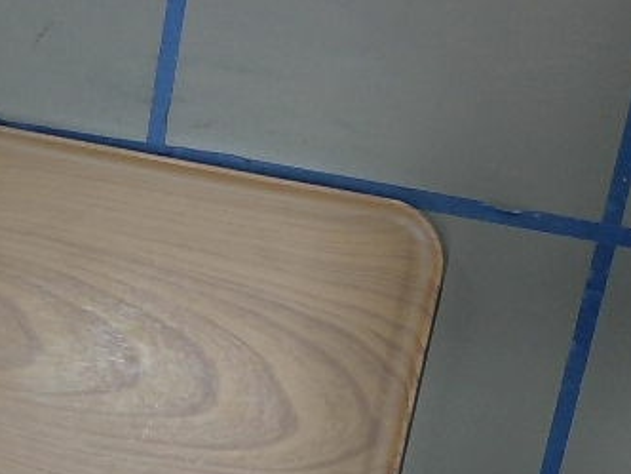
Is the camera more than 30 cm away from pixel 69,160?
Yes.
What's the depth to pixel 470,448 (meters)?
0.479 m.
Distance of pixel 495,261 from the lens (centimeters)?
Maybe 47.5 cm.
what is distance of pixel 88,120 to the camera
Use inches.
About 18.7 in from the camera.
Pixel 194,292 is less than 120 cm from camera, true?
Yes.
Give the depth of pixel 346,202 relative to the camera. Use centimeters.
Close to 47.3 cm.
